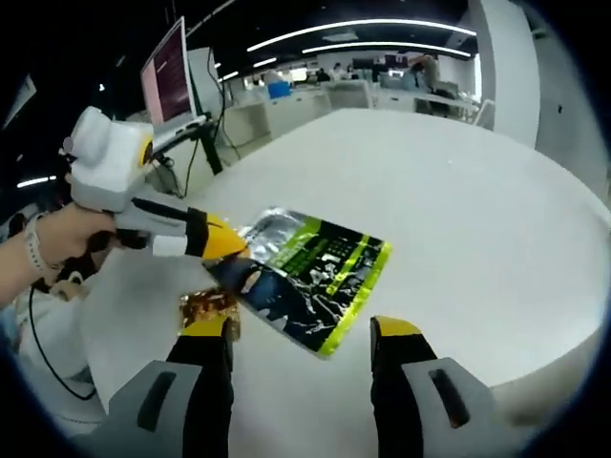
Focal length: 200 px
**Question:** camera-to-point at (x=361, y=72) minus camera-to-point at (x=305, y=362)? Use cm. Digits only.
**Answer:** 353.7

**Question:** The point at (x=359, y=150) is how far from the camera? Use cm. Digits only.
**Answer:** 37.5

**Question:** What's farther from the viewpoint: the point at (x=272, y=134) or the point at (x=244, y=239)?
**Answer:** point at (x=272, y=134)

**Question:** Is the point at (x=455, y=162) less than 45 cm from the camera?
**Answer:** Yes.

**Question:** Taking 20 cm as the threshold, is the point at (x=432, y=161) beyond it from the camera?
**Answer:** Yes.

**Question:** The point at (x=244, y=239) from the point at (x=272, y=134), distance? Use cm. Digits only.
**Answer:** 279.8

